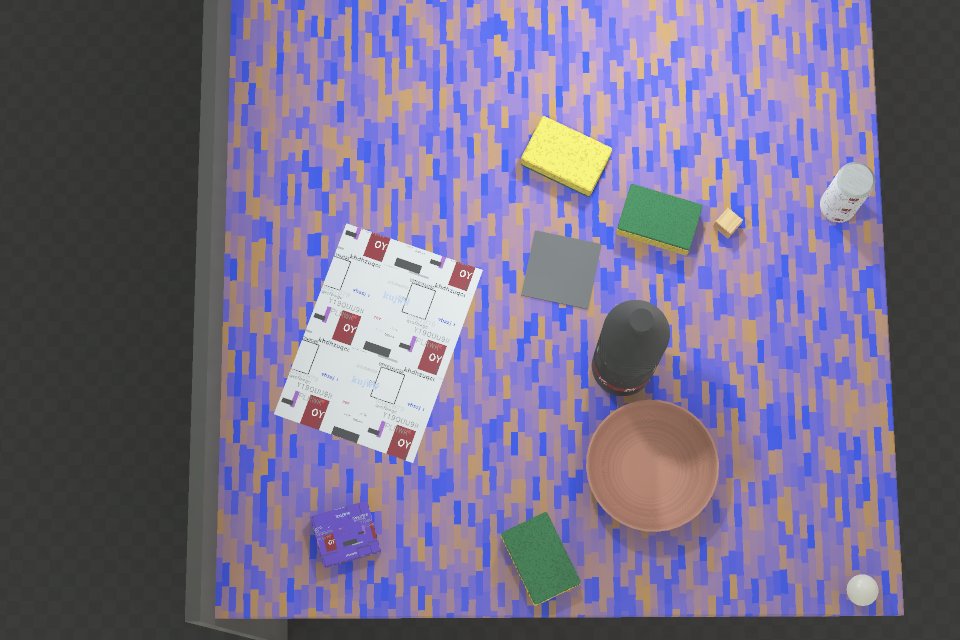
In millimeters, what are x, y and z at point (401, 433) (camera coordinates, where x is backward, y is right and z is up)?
(-2482, -111, -161)

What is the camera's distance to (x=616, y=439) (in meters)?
2.47

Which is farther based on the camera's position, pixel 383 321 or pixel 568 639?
pixel 568 639

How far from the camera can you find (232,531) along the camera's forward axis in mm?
2454

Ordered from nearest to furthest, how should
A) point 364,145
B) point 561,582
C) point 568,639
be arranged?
point 561,582 < point 364,145 < point 568,639

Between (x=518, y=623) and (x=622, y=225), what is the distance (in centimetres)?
109.3

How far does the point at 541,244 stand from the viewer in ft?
8.32

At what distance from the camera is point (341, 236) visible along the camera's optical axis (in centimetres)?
254.3

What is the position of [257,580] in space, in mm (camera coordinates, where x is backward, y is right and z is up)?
(-2440, -309, -362)

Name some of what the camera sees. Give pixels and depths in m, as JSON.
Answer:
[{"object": "sponge", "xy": [659, 219], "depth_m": 2.510}]

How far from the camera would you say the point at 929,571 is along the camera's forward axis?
3347 mm

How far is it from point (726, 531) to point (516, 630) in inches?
37.82

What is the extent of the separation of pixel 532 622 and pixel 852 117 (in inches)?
48.55

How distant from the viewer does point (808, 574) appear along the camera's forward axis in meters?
2.44

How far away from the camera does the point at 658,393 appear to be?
8.182 feet

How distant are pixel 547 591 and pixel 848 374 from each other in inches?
20.93

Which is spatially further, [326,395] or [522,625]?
[522,625]

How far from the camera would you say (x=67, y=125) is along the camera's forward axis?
3538 millimetres
